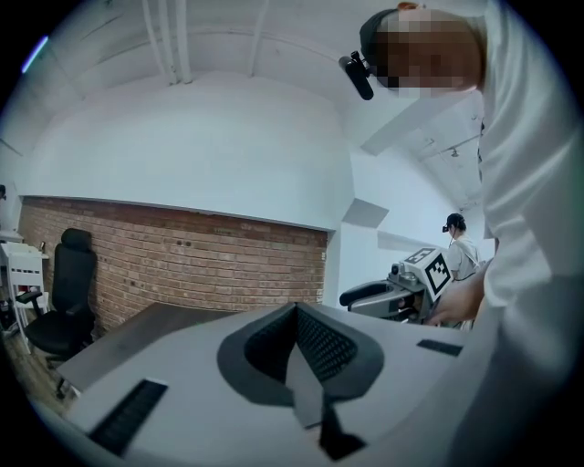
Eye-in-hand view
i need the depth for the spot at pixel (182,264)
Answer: 80.6 centimetres
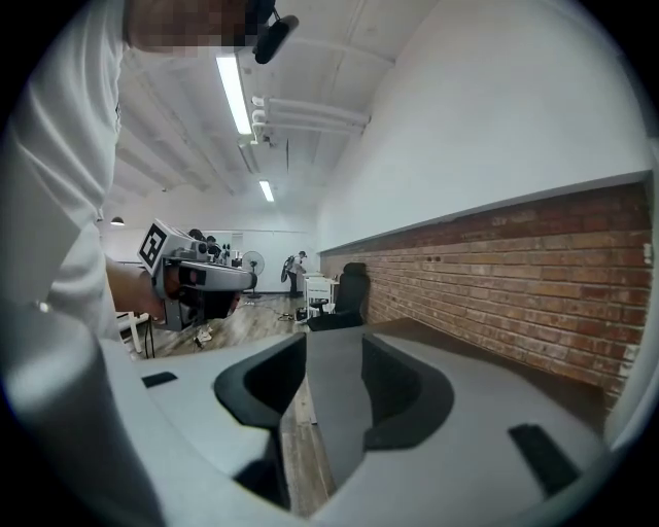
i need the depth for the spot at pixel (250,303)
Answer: 400.1 centimetres
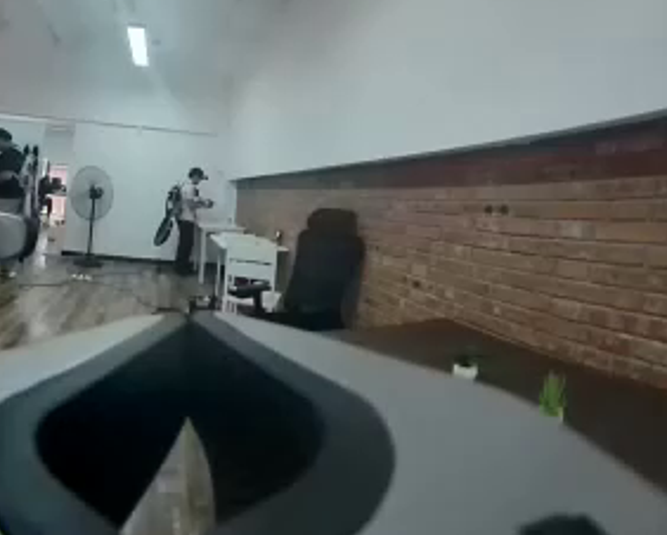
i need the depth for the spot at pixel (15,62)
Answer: 331.5 centimetres
